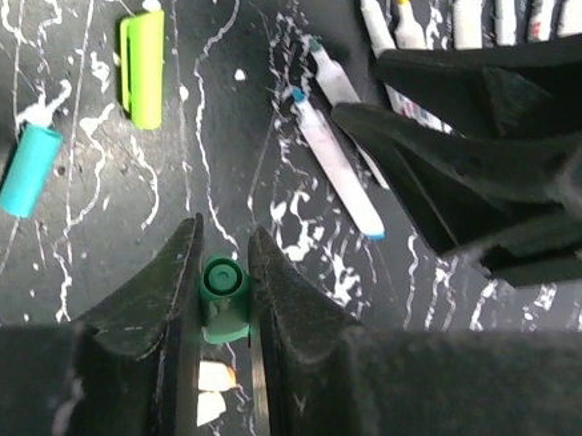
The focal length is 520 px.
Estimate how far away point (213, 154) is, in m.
0.224
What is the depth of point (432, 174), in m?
0.206
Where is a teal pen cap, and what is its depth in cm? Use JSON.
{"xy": [39, 144], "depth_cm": 17.4}
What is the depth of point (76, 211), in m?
0.198
